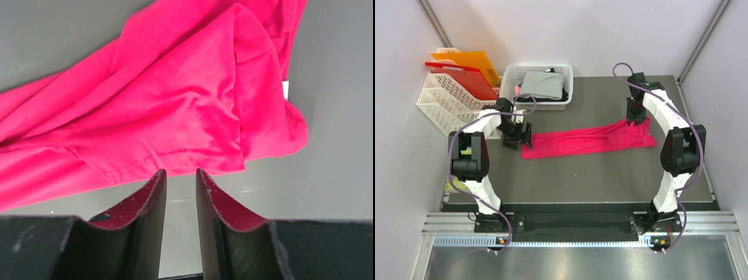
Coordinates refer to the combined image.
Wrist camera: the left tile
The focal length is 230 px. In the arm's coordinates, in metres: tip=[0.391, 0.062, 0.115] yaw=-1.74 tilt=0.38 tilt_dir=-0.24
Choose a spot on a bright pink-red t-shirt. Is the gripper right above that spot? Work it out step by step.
Bright pink-red t-shirt: pixel (175, 105)
Spot straight below the gripper: (179, 122)
Error right in the picture ≈ -0.004 m
Error up in the picture ≈ 0.018 m
Picture right, in the arm's axes = (cos(yaw), sin(yaw)) = (cos(-1.74), sin(-1.74)) = (-0.168, -0.986)
Picture up, in the arm's axes = (-sin(yaw), cos(yaw)) = (0.986, -0.168)
Move = error right × picture right + error up × picture up = -0.004 × (-0.168, -0.986) + 0.018 × (0.986, -0.168) = (0.018, 0.001) m
New position = tip + move = (0.391, 0.062) + (0.018, 0.001) = (0.409, 0.063) m
Distance to move = √(0.018² + 0.001²) = 0.018 m
Lined up (within 0.02 m)? 0.018 < 0.02, so yes
